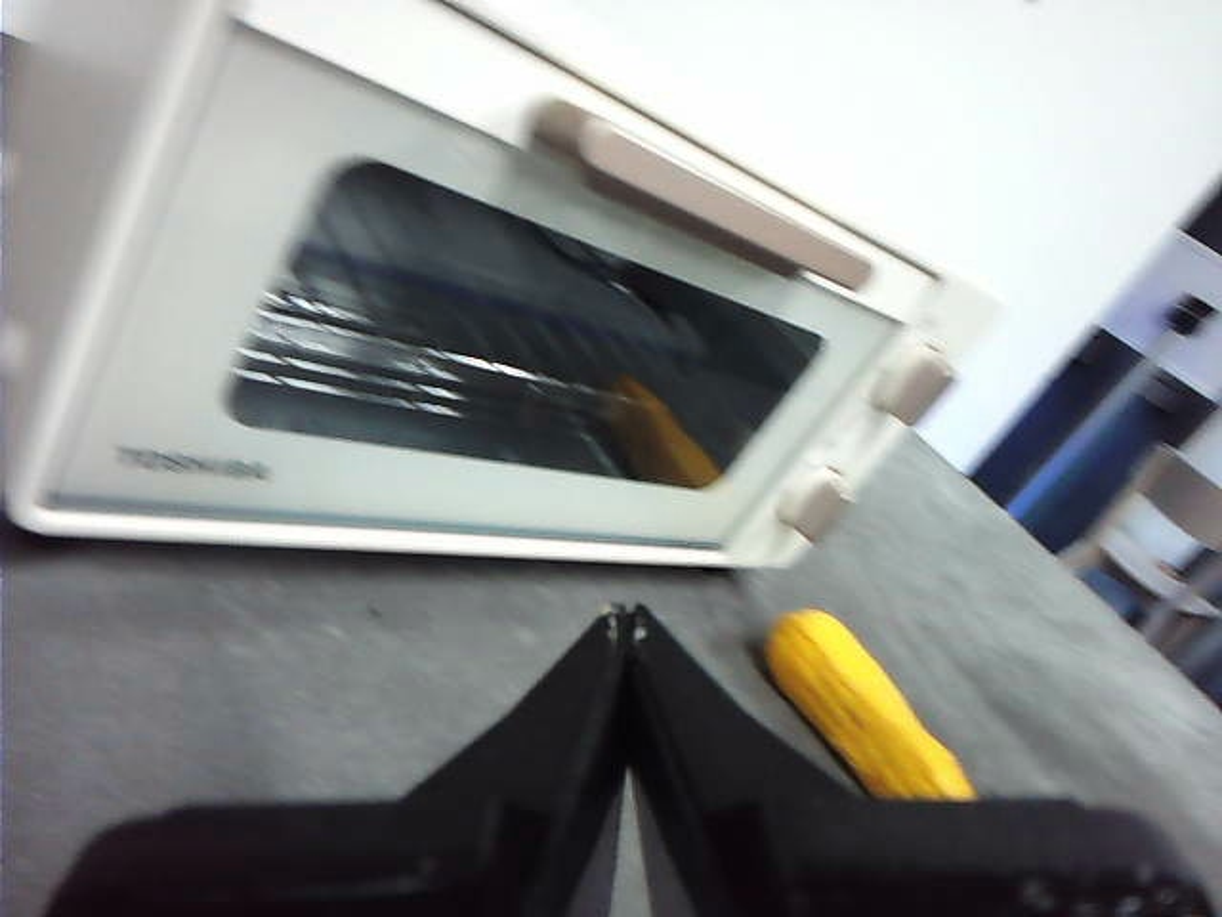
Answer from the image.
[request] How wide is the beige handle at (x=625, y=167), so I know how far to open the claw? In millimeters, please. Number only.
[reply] 15
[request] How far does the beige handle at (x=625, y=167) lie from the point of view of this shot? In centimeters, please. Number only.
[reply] 22
